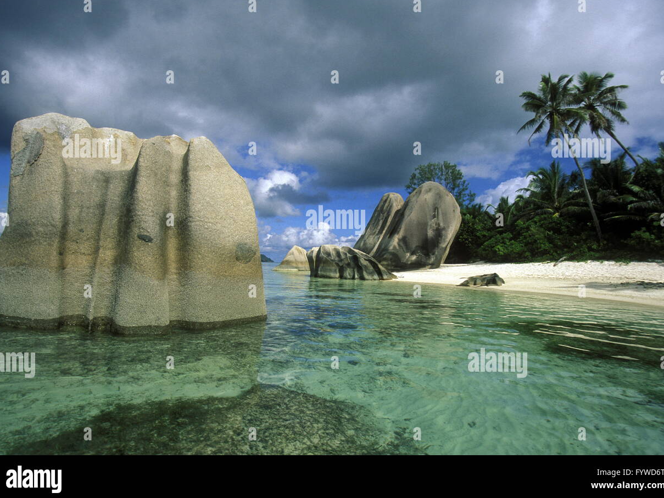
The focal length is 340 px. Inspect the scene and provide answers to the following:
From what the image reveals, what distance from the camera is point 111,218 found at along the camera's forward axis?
5400 millimetres

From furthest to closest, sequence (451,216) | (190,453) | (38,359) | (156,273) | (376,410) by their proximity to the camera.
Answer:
(451,216) > (156,273) > (38,359) > (376,410) > (190,453)

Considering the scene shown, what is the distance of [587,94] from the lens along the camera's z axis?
2398 cm

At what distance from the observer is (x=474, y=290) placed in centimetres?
1483

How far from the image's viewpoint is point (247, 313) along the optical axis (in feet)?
19.9

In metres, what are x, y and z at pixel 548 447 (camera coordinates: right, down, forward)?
(1.46, 1.34, 2.32)

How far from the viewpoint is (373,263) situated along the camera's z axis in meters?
21.9

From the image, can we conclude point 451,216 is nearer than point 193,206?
No

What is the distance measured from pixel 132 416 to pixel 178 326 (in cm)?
299

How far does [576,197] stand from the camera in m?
26.2

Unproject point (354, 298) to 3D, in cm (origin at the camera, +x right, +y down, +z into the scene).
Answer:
(74, 161, 1125)

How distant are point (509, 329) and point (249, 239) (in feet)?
16.1

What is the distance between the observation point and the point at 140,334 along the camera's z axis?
493cm

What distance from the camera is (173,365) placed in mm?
3780

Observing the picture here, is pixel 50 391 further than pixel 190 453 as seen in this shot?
Yes

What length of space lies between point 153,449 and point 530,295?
1396 cm

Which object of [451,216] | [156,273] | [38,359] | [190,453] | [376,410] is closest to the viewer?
[190,453]

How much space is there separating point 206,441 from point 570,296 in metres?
14.0

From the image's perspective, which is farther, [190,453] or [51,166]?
[51,166]

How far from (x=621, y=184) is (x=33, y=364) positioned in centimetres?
3036

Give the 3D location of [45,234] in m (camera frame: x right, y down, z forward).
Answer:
(-4.31, -0.22, 5.24)

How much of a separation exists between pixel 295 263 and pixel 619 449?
3502 centimetres

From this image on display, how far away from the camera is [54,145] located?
18.0ft
